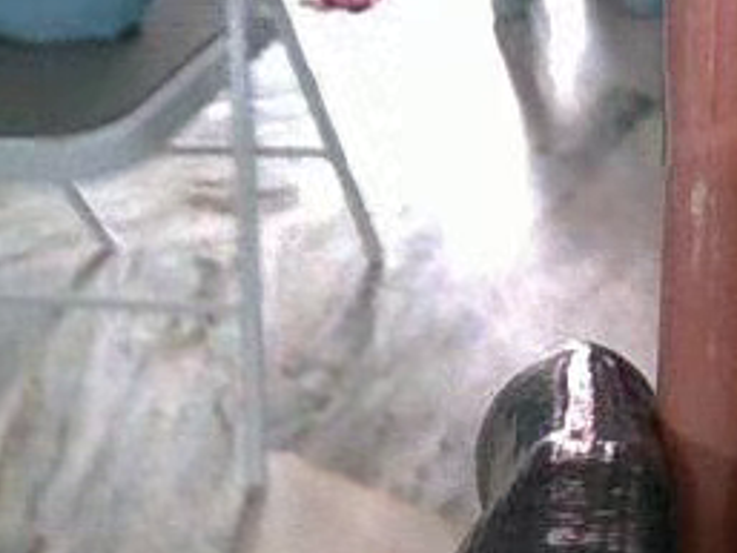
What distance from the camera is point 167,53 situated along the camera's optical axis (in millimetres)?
1166

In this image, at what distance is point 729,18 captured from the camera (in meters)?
0.089

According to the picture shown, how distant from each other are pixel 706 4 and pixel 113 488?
1.249 metres

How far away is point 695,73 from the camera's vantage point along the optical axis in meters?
0.089

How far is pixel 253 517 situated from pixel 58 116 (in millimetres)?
424

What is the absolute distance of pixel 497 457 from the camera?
0.081m

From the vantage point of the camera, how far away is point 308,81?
4.339ft

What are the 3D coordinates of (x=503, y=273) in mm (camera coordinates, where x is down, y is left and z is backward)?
(-4, -170, -1451)

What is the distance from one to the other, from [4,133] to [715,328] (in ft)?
3.410

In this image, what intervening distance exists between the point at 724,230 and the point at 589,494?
2.6cm

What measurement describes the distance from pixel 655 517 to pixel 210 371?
135.7 cm

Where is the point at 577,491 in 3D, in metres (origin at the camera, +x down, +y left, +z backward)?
(0.013, -0.013, -0.070)

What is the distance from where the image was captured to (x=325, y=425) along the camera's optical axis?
128.9 cm

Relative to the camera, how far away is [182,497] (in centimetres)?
124.6

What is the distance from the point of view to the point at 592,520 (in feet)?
0.219

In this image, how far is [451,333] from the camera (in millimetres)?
1375

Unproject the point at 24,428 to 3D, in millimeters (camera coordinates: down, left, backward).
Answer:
(176, 383, -1398)
